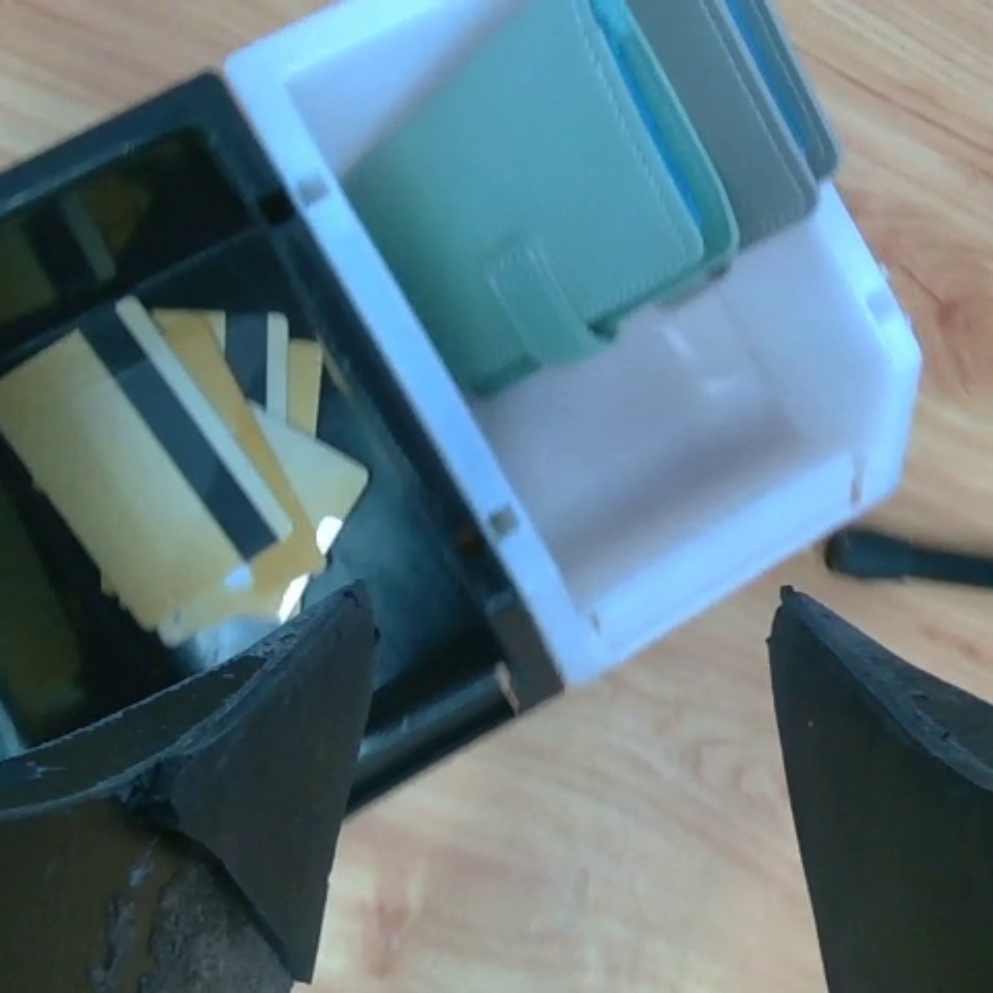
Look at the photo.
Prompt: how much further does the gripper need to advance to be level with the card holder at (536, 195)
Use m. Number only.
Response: 0.127

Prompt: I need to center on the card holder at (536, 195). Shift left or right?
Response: left

